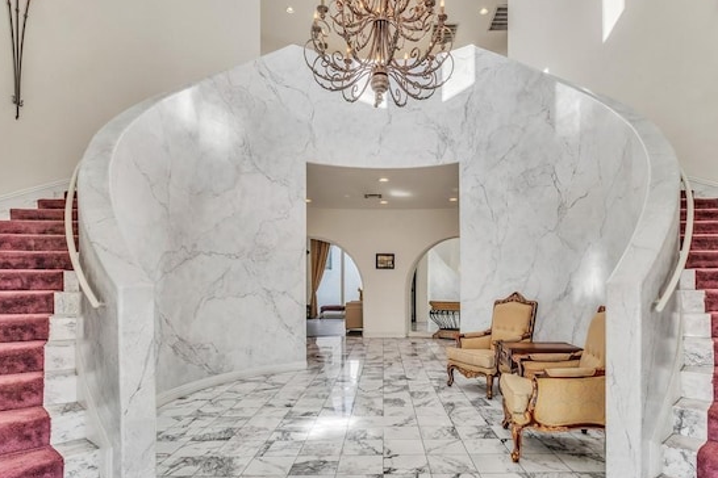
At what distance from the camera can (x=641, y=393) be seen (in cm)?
243

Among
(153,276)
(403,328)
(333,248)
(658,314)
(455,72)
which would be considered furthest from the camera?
(333,248)

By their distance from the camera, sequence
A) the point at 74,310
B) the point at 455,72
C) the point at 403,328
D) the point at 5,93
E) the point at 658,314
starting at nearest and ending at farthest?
the point at 658,314 < the point at 74,310 < the point at 5,93 < the point at 455,72 < the point at 403,328

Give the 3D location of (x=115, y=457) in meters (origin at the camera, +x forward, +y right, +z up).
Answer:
(2.56, -1.43, -1.29)

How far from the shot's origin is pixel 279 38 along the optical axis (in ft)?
35.1

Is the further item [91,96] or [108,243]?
[91,96]

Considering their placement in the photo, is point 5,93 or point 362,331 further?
point 362,331

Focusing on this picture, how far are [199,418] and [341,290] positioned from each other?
12.7 metres

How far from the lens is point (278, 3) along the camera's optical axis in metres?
9.47

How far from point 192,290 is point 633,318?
499cm

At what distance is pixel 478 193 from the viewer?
6771 millimetres

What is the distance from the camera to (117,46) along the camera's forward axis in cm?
672

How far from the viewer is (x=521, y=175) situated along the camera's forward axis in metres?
6.20

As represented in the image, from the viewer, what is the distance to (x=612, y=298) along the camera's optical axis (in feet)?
8.38

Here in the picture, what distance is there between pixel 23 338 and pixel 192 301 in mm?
2605

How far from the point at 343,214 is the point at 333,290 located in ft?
23.4

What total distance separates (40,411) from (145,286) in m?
0.99

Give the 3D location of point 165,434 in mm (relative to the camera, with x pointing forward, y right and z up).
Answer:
(4081, -1815, -1840)

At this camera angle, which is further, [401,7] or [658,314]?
[401,7]

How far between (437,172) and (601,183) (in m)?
3.11

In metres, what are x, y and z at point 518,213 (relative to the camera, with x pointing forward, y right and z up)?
(6.22, 2.39, 0.38)

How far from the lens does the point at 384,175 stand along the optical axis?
7.61 meters

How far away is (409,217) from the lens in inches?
417
